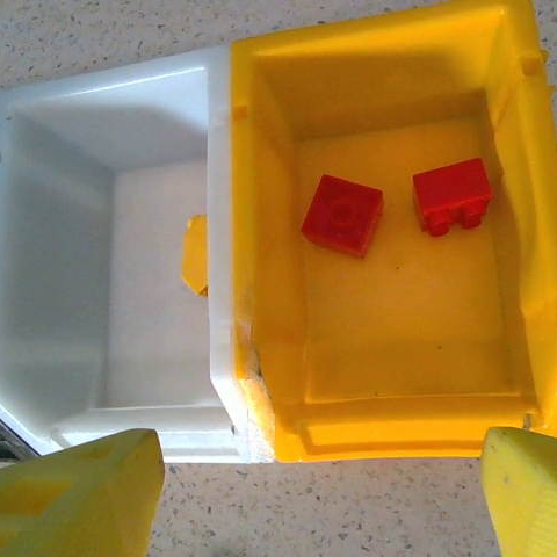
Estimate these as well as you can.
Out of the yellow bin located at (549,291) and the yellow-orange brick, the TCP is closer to the yellow bin.
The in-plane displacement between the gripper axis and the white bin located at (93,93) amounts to 10.4 centimeters to the left and 5.9 centimeters up.
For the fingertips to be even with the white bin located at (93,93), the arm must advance 15.7 centimeters.
